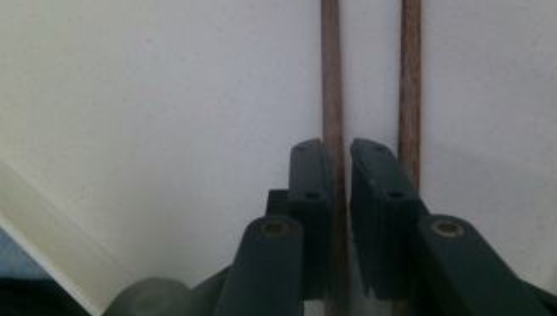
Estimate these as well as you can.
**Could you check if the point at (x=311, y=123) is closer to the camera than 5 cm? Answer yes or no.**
no

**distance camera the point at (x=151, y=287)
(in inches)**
2.4

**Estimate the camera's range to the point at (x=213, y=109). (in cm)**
13.5

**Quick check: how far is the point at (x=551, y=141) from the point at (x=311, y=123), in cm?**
6.9

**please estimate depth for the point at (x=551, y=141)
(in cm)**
10.0

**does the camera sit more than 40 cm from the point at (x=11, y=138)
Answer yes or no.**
no

